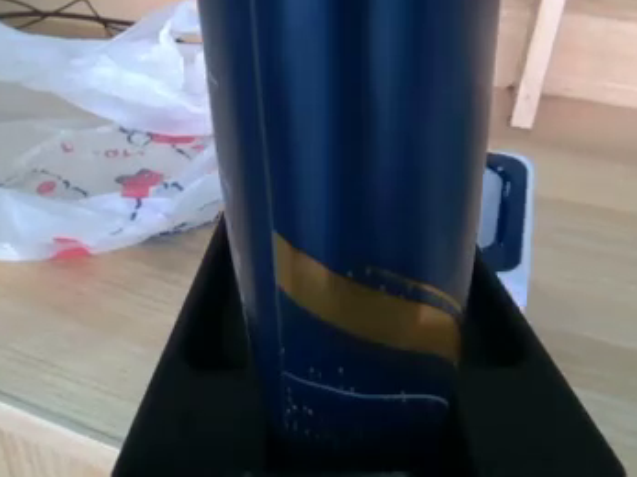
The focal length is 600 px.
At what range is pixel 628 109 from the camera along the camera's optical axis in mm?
582

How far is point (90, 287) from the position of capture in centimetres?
35.0

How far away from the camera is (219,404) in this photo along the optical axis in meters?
0.075

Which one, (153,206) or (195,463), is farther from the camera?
(153,206)

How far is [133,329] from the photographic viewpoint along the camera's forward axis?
0.326m

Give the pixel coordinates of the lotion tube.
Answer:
[346, 156]

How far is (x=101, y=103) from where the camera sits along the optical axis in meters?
0.497

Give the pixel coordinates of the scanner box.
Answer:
(505, 230)

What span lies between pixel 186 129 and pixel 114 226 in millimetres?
188

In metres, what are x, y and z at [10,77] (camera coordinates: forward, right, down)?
(0.464, -0.250, -0.130)

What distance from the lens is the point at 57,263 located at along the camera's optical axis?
0.364 metres

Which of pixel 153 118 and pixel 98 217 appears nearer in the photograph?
pixel 98 217

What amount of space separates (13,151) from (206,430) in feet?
1.438

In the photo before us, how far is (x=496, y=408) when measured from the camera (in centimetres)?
7.6

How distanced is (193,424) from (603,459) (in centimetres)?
4.8

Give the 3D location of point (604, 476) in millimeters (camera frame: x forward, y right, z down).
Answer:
(69, 32, 26)

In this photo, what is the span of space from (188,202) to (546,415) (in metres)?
0.269

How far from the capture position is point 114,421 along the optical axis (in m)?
0.274
